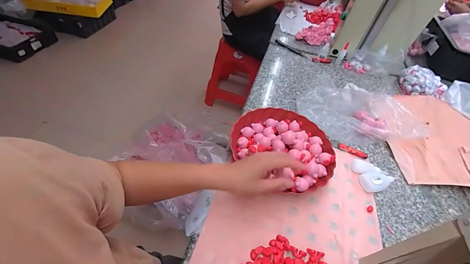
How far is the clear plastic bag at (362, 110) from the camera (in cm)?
65.2
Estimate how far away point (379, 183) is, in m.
0.520
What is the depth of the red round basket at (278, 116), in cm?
54.5
